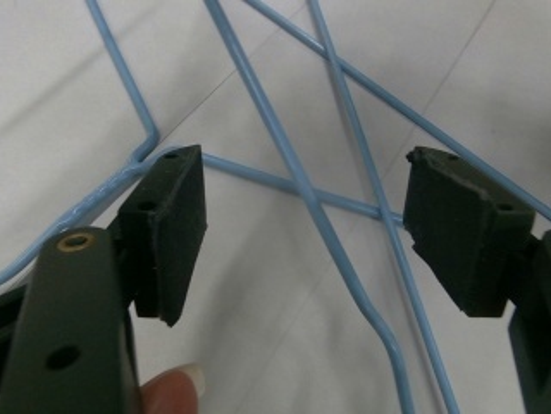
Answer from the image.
Guess how far the surface at (439, 43) is from the lens. Answer in a sentence.
=> It's 224 mm away.
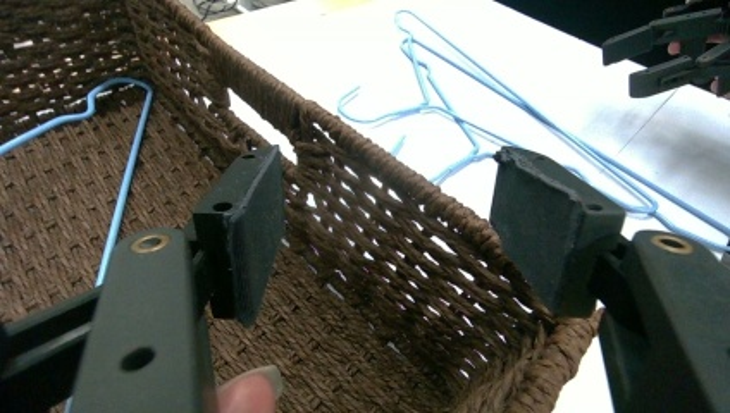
Guess how far the surface at (76, 148) is from the lens. Answer in a sentence.
=> It's 290 mm away.
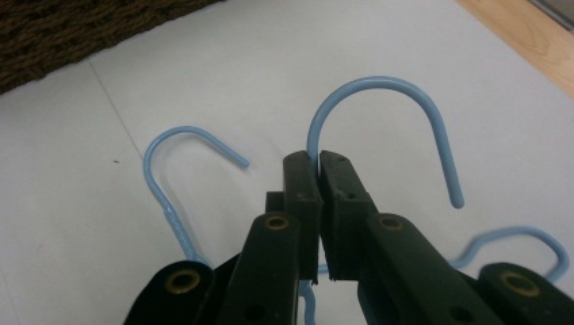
Guess how far the surface at (23, 298) is from the lens. Answer in a sentence.
=> It's 159 mm away.
